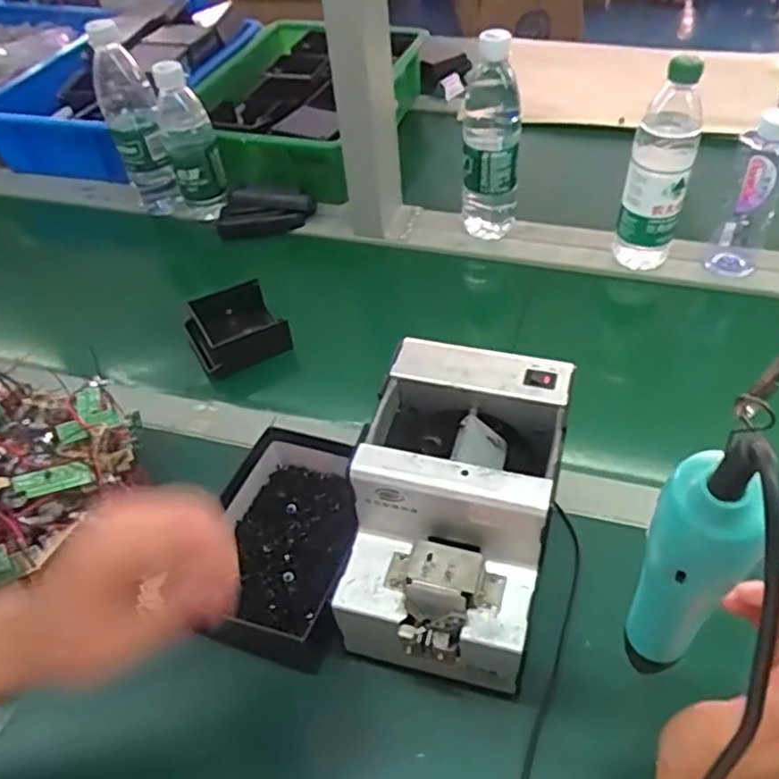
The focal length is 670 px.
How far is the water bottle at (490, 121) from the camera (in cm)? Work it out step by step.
Edge pixels: (491, 28), (494, 239)
Real size ≈ 24.0 cm
Size in pixels = √((494 - 491)² + (239 - 28)²) = 211 px
Depth = focal length · real size / size in pixels = 670 · 24.0 / 211 = 76.2 cm
